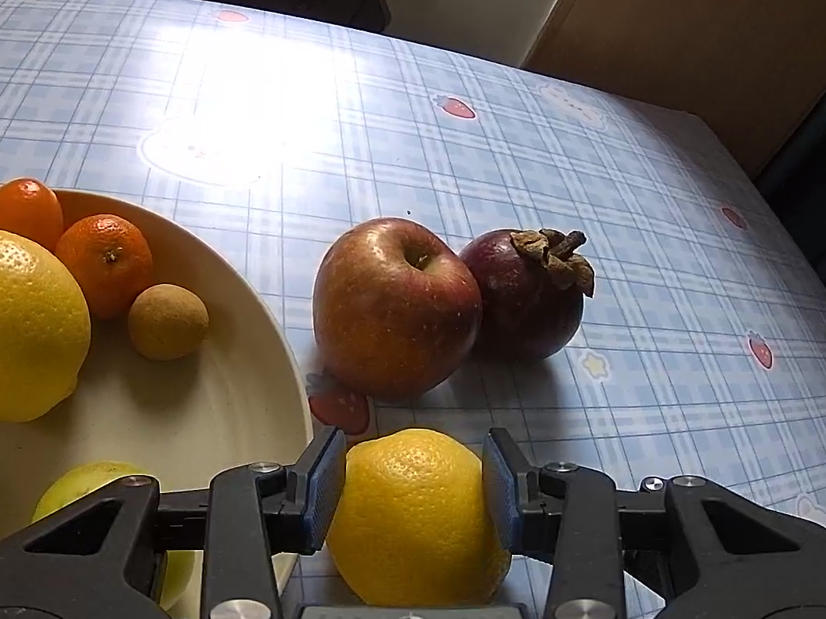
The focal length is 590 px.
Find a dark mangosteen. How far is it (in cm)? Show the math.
Pixel: (527, 298)
Edges: (521, 230), (541, 359)
Apparent size = √((541 − 521)² + (359 − 230)²) = 131 px
Real size ≈ 5.5 cm
Depth = focal length × real size ÷ apparent size = 590 × 5.5 ÷ 131 = 24.8 cm
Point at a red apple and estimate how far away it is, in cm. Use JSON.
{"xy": [392, 305], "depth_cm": 19.2}
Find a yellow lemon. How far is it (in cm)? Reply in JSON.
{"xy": [416, 518], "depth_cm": 13.5}
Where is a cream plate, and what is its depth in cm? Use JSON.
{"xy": [151, 440], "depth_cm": 18.2}
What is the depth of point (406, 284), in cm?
19.5
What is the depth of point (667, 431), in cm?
28.0
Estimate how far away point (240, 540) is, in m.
0.08
